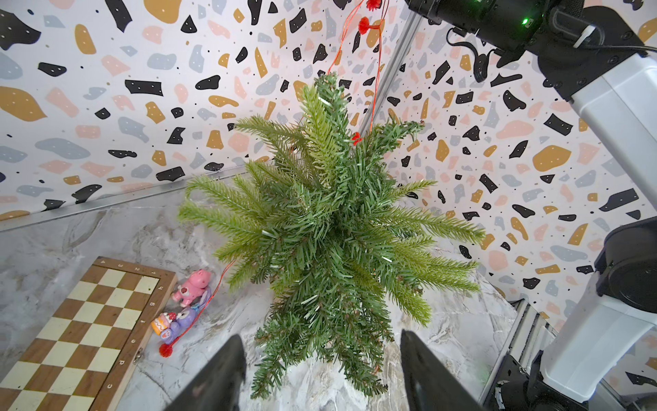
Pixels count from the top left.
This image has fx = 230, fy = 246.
Pixel (504,393) and pixel (519,101): which one is nearer to the camera?
pixel (504,393)
Is pixel (475,251) less than 110 centimetres from the camera? True or false?
true
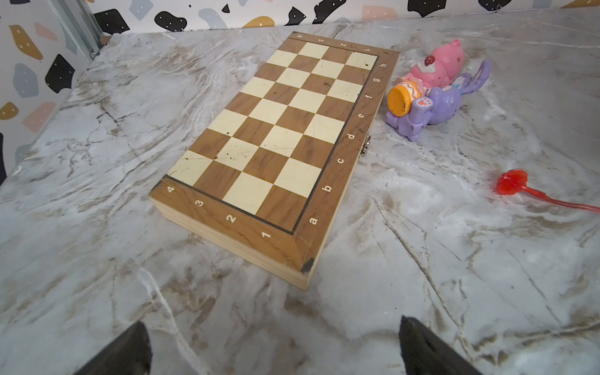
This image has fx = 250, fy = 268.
Pixel (256,90) and pixel (268,129): which one is nearer to the camera?
pixel (268,129)
Is pixel (285,357) less than 7 centimetres from the camera? True or false?
false
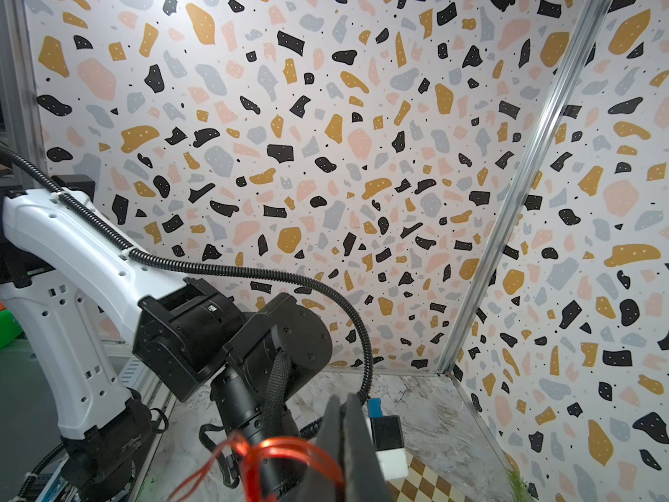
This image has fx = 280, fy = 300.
Pixel (424,211) and pixel (213,324): which one is nearer to the camera?
pixel (213,324)
Is pixel (180,178) less than 34 centimetres from the camera? True or false?
false
